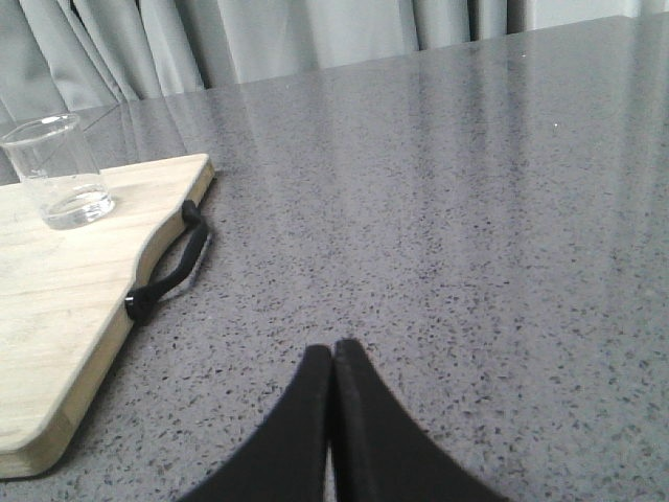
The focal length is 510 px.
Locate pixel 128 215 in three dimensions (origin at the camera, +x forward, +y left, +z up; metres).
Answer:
(0.328, 0.134, 0.015)

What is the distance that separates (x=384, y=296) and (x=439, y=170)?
0.457 feet

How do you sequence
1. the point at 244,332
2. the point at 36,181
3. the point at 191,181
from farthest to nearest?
the point at 191,181 > the point at 36,181 > the point at 244,332

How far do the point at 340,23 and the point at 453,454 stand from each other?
61.9 cm

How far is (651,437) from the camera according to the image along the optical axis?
157 millimetres

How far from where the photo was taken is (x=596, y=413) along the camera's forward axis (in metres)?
0.167

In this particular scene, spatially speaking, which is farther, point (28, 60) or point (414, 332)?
point (28, 60)

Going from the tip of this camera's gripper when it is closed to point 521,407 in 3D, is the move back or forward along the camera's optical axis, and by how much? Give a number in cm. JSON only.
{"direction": "forward", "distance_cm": 5.7}

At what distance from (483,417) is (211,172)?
0.973ft

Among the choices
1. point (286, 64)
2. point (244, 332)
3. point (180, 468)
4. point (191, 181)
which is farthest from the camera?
point (286, 64)

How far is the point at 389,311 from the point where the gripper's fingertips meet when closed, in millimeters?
114

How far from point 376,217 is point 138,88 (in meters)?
0.545

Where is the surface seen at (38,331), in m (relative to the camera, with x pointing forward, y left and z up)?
(0.232, 0.135, -0.041)

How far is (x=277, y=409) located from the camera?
0.084 m

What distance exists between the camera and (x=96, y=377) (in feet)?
0.703

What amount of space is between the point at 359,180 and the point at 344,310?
0.467 feet

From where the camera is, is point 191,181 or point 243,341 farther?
point 191,181

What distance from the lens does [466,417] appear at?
0.174m

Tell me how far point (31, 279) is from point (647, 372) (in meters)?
0.288

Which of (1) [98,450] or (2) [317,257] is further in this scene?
(2) [317,257]

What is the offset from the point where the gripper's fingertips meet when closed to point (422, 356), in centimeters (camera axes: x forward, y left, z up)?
(8.5, -3.3, -1.4)

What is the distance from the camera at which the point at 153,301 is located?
25.8 cm

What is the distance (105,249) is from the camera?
0.958ft

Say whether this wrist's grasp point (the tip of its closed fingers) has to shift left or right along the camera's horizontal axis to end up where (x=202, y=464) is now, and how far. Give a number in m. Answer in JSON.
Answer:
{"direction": "left", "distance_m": 0.047}

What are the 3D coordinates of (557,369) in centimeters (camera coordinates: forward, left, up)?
(18.6, -7.9, -4.7)

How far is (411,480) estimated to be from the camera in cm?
6.5

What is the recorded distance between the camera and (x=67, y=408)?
0.193 metres
